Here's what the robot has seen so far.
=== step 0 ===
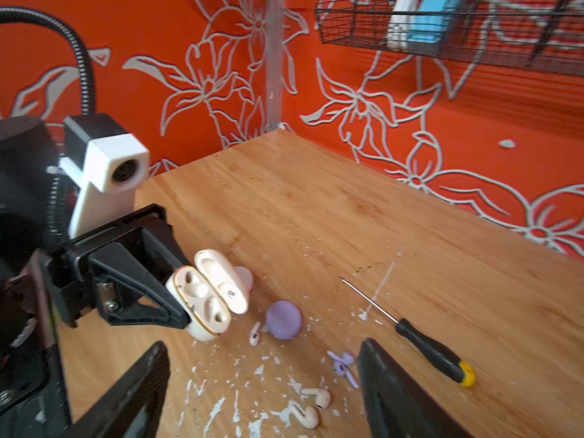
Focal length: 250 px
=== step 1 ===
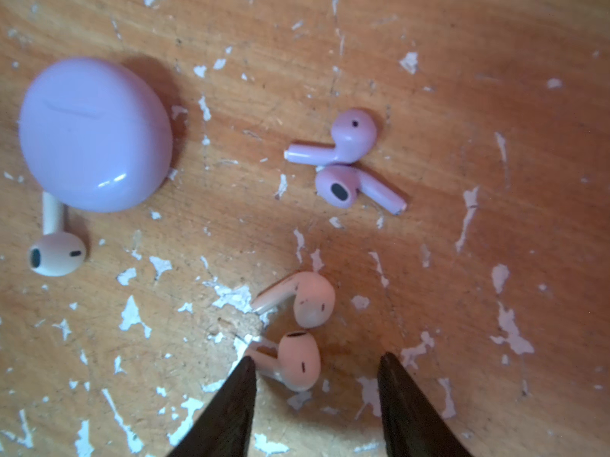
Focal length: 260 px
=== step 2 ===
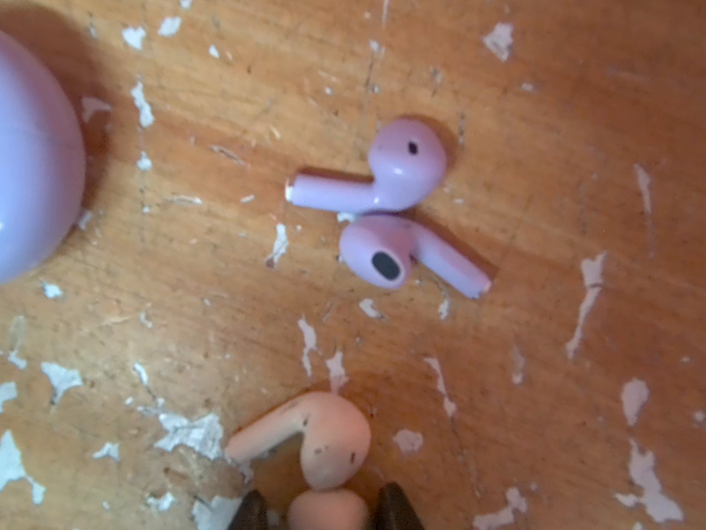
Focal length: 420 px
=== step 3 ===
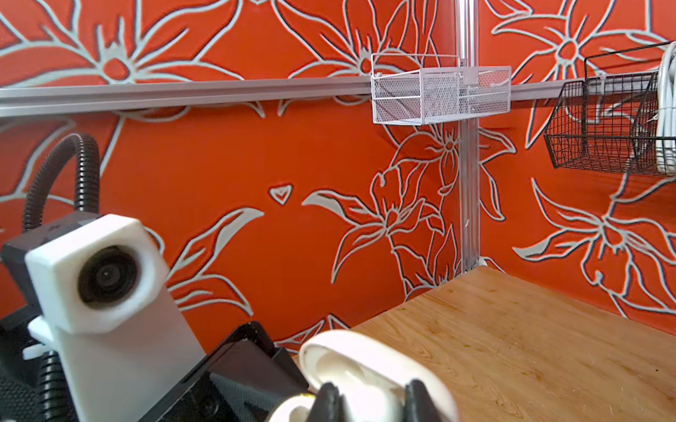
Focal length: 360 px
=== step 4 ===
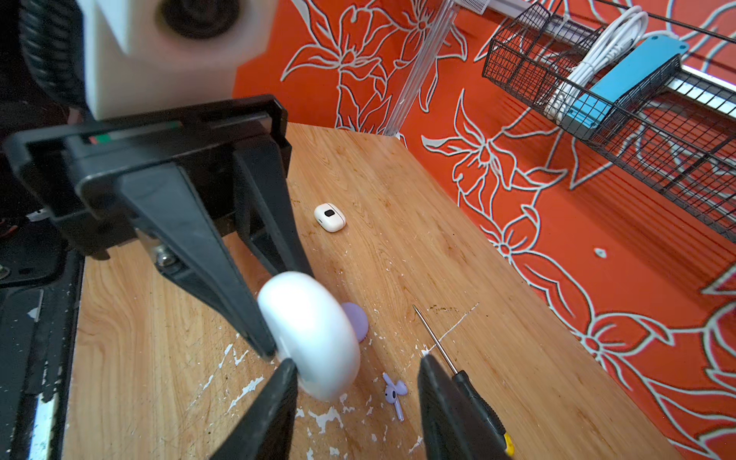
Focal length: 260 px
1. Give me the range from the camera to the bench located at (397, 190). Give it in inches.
Approx. 24.6 inches
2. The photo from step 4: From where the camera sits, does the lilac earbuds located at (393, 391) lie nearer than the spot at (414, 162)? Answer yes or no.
Yes
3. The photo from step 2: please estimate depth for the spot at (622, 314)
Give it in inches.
Approx. 3.9 inches
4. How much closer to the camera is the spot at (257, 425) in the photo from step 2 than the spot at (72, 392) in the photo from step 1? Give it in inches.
1.0 inches
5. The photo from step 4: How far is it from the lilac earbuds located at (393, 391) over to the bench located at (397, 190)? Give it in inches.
Approx. 16.5 inches
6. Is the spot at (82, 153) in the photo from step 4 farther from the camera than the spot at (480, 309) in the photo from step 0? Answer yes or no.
No
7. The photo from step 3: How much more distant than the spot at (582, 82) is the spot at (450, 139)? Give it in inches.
Approx. 10.2 inches
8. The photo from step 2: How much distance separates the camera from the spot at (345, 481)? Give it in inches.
Approx. 3.5 inches
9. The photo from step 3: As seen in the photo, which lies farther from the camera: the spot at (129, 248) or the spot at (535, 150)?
The spot at (535, 150)
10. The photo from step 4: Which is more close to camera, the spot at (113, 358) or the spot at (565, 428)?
The spot at (113, 358)
